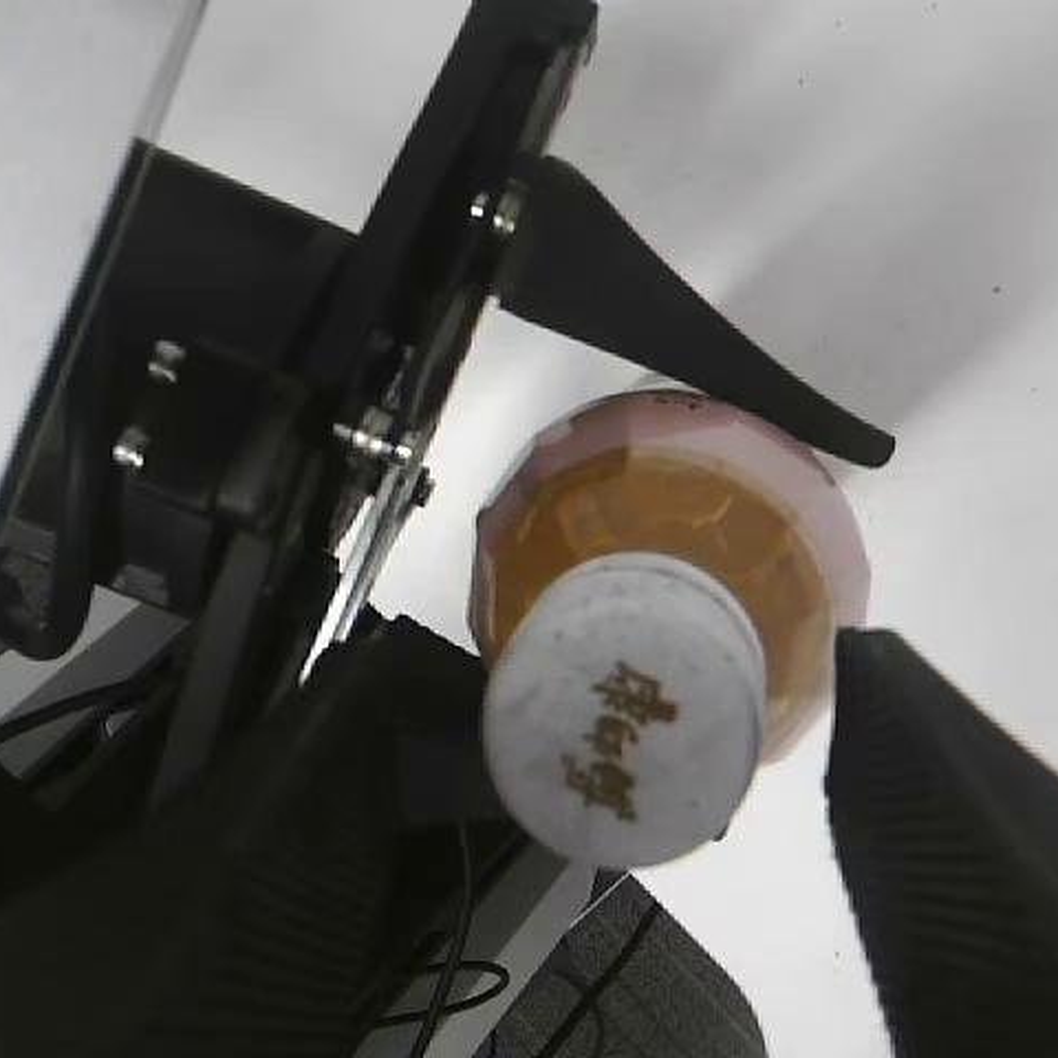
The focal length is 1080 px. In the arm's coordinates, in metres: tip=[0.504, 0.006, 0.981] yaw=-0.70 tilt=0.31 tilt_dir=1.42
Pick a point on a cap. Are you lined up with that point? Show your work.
Cap: pixel (622, 739)
Spot straight below the gripper: (616, 714)
Error right in the image ≈ 0.002 m
Error up in the image ≈ 0.001 m
Image right, in the arm's axes = (cos(yaw), sin(yaw)) = (cos(-0.70), sin(-0.70)) = (0.765, -0.644)
Image up, in the arm's axes = (-sin(yaw), cos(yaw)) = (0.644, 0.765)
Move = error right × image right + error up × image up = 0.002 × (0.765, -0.644) + 0.001 × (0.644, 0.765) = (0.002, -0.001) m
New position = tip + move = (0.504, 0.006) + (0.002, -0.001) = (0.506, 0.005) m
Length of the move = √(0.002² + (-0.001)²) = 0.002 m
Lined up (within 0.02 m)? 0.002 < 0.02, so yes
